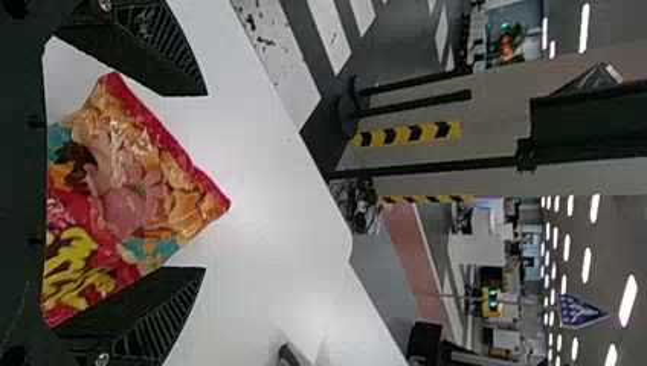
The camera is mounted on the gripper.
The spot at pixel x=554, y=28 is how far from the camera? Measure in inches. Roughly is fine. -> 378 inches
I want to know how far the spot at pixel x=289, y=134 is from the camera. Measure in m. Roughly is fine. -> 0.57 metres
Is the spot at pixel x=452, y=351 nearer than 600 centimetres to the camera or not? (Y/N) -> Y
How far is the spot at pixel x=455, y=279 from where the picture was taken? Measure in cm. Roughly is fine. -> 651 centimetres
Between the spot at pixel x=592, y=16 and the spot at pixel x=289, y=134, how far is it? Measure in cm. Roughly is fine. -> 817 centimetres
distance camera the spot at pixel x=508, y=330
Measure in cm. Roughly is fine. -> 914 centimetres
